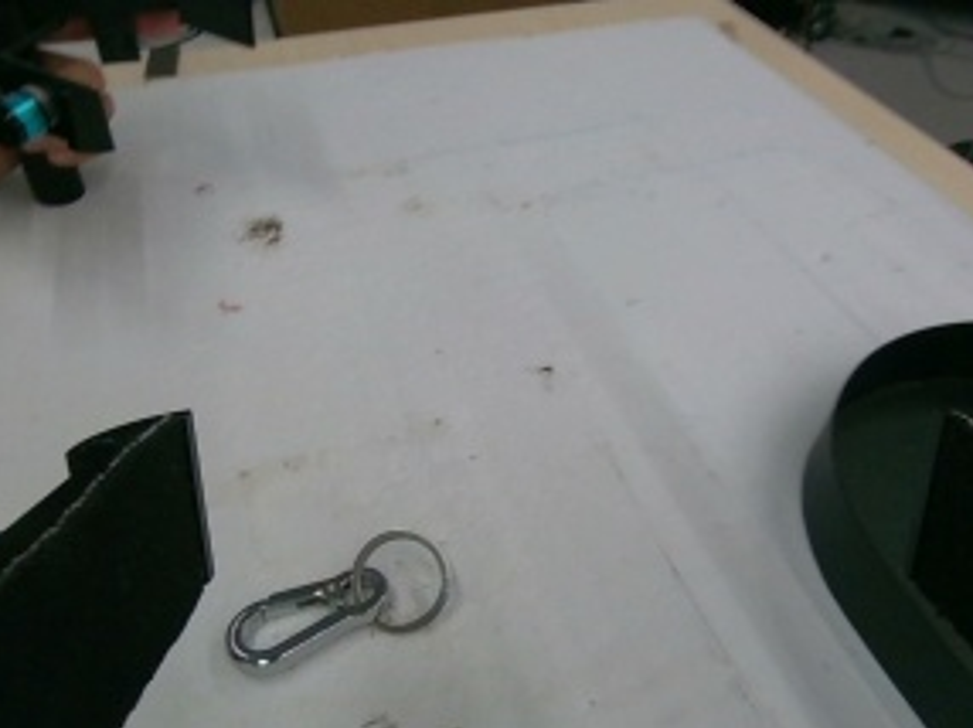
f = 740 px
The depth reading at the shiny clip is 22 cm.
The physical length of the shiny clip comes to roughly 5 cm.
